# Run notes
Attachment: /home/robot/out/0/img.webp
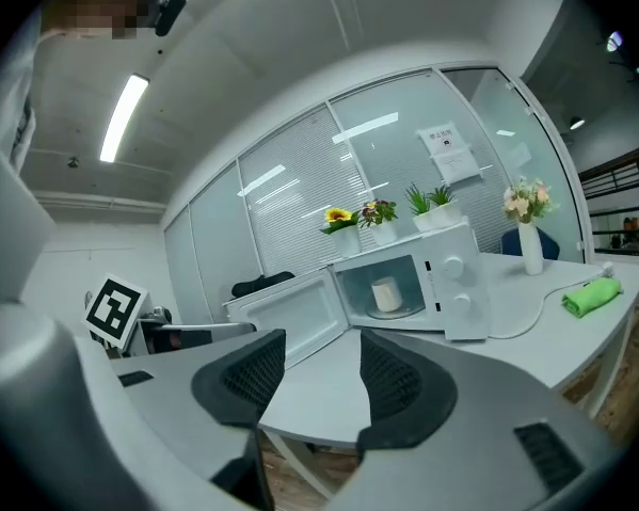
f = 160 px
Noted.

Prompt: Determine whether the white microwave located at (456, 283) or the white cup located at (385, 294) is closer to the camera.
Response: the white microwave

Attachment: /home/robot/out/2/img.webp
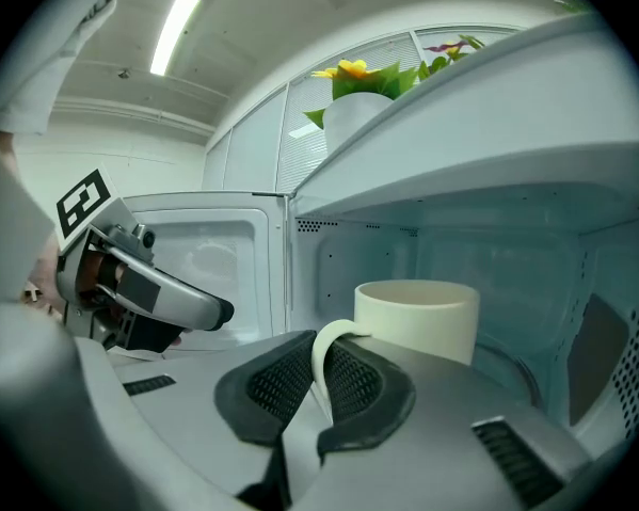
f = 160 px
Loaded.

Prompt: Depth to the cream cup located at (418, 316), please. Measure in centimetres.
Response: 7.5 centimetres

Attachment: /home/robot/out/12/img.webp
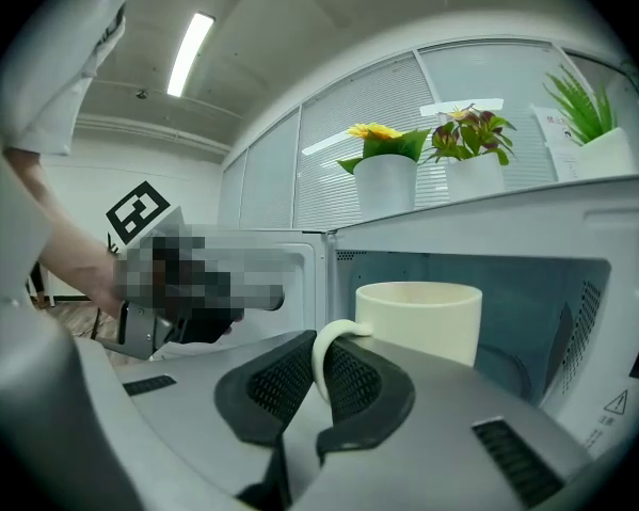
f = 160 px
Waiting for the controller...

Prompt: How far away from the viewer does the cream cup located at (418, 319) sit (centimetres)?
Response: 7.5 centimetres

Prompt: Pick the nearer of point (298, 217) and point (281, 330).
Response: point (281, 330)

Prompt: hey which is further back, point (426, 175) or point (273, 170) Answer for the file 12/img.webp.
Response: point (273, 170)

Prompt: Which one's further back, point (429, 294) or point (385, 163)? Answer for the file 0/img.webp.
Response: point (385, 163)

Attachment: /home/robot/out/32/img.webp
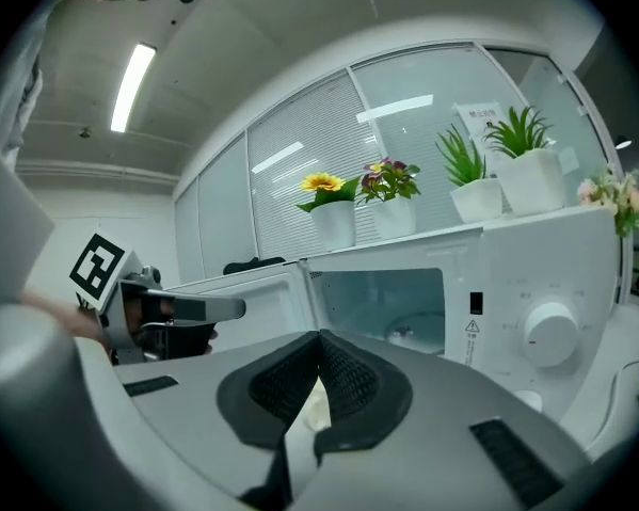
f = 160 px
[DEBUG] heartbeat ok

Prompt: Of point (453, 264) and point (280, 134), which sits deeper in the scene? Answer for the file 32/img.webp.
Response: point (280, 134)

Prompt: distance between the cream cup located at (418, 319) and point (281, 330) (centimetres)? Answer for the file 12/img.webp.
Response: 24.2 centimetres

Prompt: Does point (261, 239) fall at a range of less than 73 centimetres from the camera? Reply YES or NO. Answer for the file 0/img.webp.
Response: NO

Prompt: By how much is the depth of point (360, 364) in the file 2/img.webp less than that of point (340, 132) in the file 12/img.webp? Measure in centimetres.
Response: 89.8 centimetres

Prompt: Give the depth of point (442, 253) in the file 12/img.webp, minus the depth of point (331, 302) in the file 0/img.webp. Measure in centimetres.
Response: -44.3 centimetres

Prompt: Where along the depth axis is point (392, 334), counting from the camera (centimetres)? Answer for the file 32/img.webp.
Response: 32.3 centimetres

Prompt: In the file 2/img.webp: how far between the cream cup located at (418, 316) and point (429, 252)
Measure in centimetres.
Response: 26.6 centimetres

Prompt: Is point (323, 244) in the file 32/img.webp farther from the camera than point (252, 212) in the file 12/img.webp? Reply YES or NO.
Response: NO

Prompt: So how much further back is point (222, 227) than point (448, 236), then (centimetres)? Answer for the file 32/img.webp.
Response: 141.2 centimetres

